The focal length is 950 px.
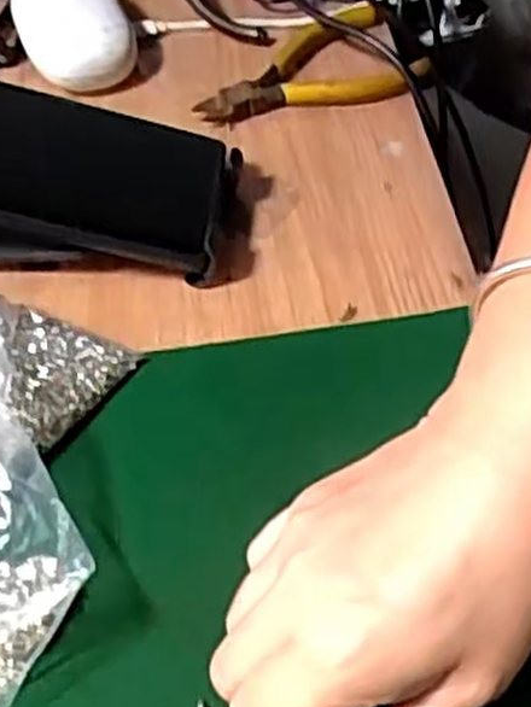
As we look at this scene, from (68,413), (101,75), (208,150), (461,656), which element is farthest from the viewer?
(101,75)

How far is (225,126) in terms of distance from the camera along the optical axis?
46.8 cm

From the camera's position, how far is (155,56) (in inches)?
20.59

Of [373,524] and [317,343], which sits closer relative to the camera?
[373,524]

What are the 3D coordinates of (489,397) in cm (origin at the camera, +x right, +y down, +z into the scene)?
(6.1, 1.2, 25.1)

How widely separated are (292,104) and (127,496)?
23.3 cm

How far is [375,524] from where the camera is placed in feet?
0.802

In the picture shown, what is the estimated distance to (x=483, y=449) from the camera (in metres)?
0.242

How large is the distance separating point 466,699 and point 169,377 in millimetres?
173

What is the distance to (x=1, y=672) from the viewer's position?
0.979ft

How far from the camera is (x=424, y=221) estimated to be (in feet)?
1.360

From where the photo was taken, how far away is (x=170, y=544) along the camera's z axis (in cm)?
32.3

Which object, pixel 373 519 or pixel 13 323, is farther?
pixel 13 323

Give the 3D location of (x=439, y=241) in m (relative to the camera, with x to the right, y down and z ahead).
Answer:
(0.076, -0.049, 0.405)

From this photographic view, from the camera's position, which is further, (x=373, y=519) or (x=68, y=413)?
(x=68, y=413)

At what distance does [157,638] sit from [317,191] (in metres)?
0.219

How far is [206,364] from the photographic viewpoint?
37.2 cm

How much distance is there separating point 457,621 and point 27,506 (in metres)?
0.149

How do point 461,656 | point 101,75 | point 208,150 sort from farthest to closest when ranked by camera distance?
point 101,75
point 208,150
point 461,656

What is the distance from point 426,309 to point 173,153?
0.442 feet

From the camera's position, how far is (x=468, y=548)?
0.232 m

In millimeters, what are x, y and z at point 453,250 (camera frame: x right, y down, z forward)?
(81, -45, 401)

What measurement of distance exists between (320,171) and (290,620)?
0.254 meters
